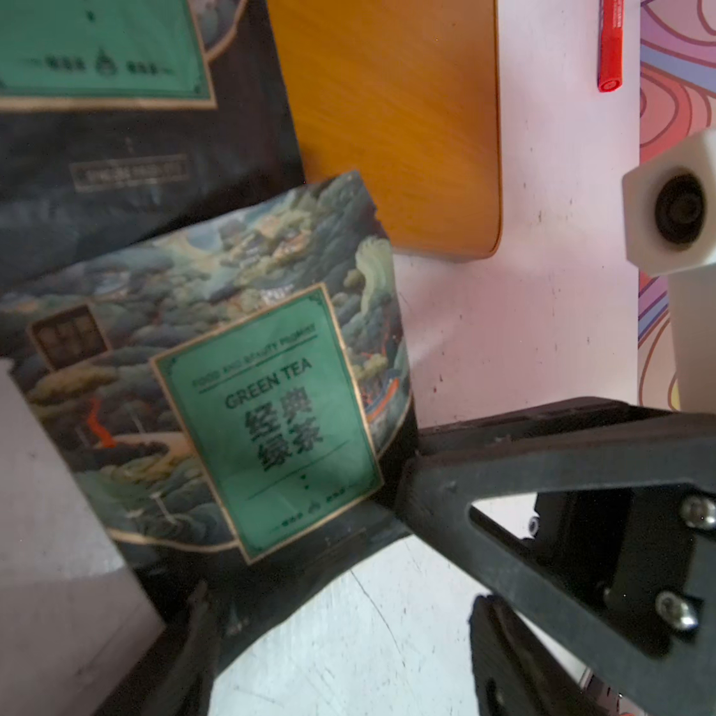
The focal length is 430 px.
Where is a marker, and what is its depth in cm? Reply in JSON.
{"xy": [607, 65], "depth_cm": 33.0}
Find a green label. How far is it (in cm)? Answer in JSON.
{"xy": [258, 384], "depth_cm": 8.9}
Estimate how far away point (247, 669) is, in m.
0.107
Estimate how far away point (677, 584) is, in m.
0.096
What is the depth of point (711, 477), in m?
0.090
